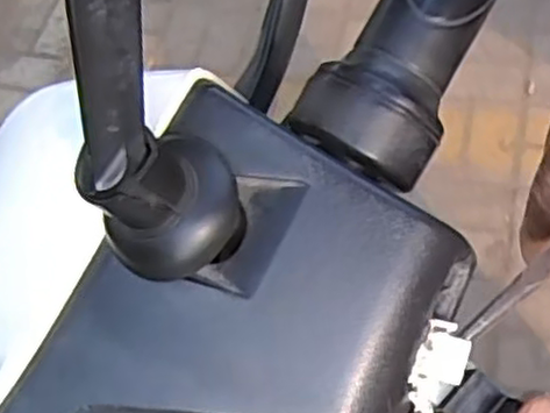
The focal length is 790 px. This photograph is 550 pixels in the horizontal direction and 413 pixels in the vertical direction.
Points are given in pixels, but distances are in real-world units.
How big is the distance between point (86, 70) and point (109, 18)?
1.2 cm

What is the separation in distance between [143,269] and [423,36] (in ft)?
0.367

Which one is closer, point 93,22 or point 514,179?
point 93,22

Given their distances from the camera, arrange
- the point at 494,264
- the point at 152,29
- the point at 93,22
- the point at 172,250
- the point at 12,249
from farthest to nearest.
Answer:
the point at 152,29
the point at 494,264
the point at 12,249
the point at 172,250
the point at 93,22

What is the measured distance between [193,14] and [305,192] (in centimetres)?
164.7

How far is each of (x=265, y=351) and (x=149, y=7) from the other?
65.20 inches

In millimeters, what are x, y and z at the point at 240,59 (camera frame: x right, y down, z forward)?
(-75, -320, 1748)

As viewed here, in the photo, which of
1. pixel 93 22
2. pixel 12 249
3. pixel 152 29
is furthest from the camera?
pixel 152 29

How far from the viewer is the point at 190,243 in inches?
8.18

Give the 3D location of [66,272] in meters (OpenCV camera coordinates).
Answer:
(-0.058, 0.018, 0.223)

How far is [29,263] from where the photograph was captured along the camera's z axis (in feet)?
0.767

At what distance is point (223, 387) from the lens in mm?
209

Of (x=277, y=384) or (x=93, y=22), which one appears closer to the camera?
(x=93, y=22)

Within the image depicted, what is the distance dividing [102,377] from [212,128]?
73 millimetres

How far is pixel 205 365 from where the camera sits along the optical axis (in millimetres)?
210

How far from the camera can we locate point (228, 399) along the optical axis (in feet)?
0.684

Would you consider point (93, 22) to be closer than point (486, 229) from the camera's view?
Yes

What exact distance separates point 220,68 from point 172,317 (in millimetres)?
1609

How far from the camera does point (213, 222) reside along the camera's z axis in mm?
210

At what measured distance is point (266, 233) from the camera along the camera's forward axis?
0.708 ft

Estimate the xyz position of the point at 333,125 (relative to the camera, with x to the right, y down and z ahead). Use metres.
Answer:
(0.017, -0.024, 0.236)

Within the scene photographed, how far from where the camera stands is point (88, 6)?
162 millimetres

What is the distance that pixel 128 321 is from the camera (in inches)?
8.41
